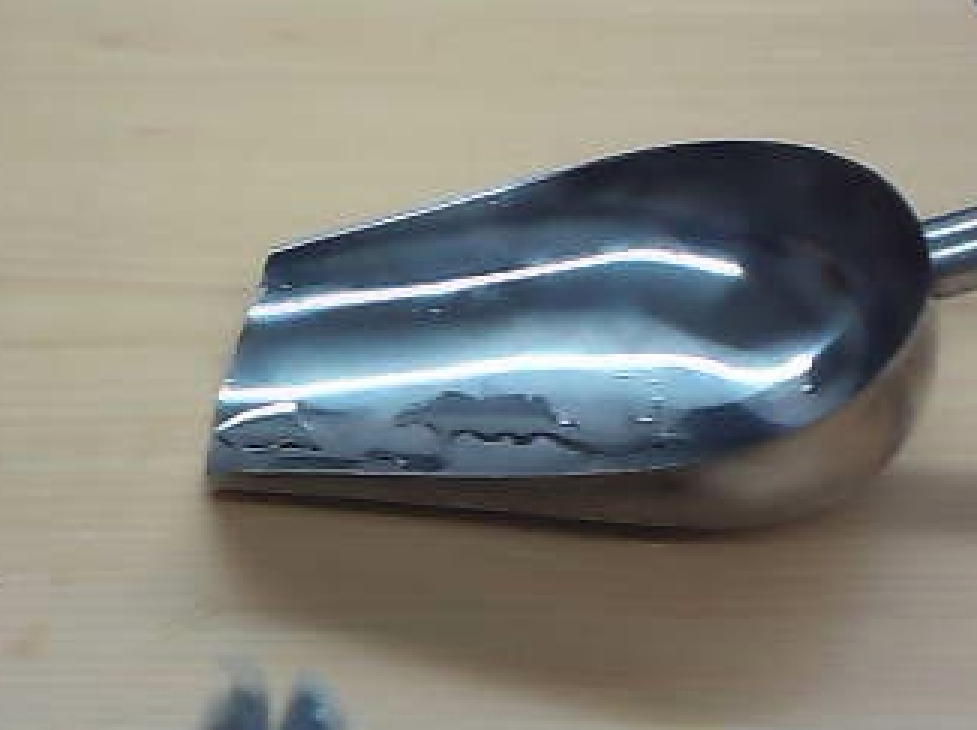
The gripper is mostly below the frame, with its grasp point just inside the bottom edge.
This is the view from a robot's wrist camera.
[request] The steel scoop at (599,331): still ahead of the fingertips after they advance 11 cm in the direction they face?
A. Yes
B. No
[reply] A. Yes
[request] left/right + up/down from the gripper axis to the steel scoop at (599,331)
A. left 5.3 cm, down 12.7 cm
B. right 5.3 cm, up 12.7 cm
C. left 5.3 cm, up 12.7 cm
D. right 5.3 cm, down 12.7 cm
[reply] D. right 5.3 cm, down 12.7 cm
